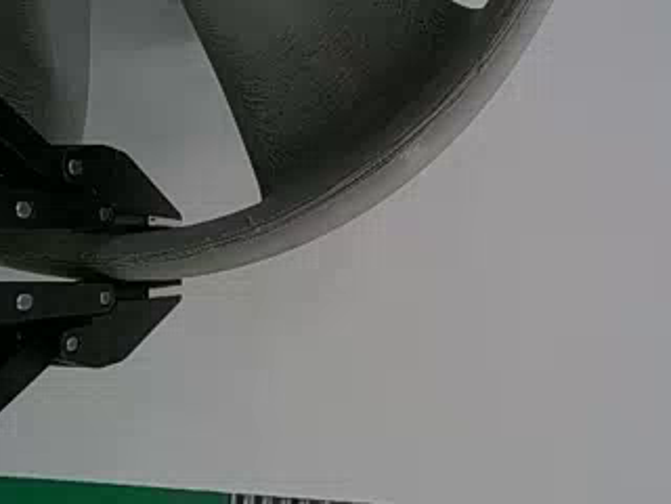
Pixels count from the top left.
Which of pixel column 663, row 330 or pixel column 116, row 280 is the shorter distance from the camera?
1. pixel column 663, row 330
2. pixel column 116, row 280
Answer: 2
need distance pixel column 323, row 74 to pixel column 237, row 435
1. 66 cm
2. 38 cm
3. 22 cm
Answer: 3
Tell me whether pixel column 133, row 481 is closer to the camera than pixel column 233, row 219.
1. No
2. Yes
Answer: 1
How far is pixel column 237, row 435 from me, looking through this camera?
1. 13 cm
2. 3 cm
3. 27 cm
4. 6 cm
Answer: 3
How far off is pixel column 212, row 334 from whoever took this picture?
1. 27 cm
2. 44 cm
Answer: 1
